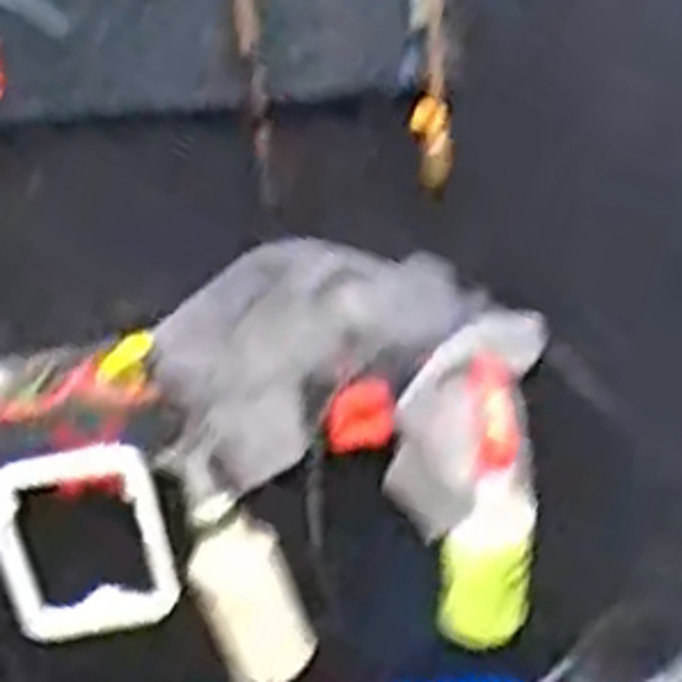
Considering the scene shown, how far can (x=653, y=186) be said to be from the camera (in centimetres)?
152.2

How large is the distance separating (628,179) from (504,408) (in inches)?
12.62

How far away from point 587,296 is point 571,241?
8.1 centimetres

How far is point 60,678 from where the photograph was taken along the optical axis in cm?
156.9

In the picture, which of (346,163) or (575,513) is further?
(575,513)

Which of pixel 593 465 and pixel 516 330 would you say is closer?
pixel 516 330

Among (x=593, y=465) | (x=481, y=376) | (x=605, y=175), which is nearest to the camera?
(x=481, y=376)

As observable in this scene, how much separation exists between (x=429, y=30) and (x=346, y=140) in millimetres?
145

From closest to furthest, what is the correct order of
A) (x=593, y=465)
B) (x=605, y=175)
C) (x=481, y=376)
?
(x=481, y=376), (x=605, y=175), (x=593, y=465)

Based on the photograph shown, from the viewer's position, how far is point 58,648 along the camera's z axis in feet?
5.097

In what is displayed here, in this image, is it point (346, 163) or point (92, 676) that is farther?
point (92, 676)

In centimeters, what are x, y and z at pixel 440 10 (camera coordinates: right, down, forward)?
(9.2, -30.4, 133.1)

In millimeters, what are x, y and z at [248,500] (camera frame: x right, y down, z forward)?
(-95, 163, 1470)

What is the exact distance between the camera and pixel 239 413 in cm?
144.4

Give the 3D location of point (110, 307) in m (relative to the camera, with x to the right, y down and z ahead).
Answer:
(-0.227, -0.033, 1.425)

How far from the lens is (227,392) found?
4.734 feet

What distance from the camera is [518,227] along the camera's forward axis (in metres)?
1.497

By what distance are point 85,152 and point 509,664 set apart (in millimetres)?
803

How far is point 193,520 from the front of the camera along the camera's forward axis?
1430 millimetres

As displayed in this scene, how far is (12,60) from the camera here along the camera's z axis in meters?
1.319

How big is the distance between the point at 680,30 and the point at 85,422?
27.95 inches

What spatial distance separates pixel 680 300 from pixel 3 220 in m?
0.733

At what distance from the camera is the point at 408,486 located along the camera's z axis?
141.9 cm
